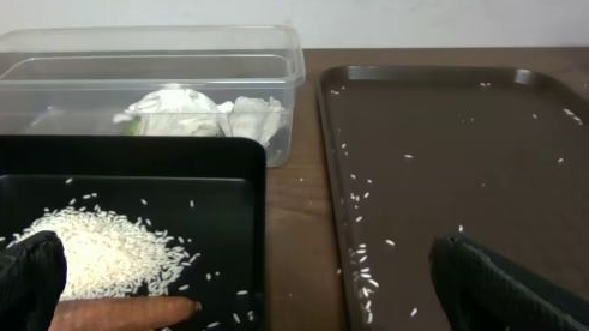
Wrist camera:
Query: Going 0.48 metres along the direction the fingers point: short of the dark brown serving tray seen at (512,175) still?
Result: No
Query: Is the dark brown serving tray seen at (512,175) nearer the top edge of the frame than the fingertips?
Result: Yes
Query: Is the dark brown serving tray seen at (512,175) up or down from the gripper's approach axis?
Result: Down
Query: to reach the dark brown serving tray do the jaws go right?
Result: Yes
